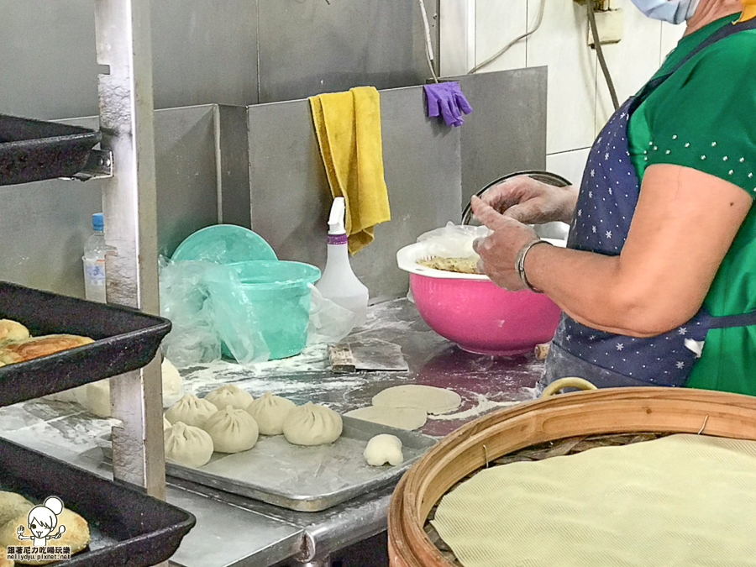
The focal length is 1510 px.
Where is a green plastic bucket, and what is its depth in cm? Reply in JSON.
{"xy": [279, 301], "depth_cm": 265.4}
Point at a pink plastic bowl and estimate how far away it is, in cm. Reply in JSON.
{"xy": [484, 315], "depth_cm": 263.3}
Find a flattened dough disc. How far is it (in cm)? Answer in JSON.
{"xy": [419, 398], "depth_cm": 247.4}
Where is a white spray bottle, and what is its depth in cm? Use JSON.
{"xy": [342, 269], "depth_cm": 285.6}
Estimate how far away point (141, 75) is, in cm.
178.1
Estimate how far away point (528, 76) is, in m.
3.438
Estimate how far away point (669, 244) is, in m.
1.931
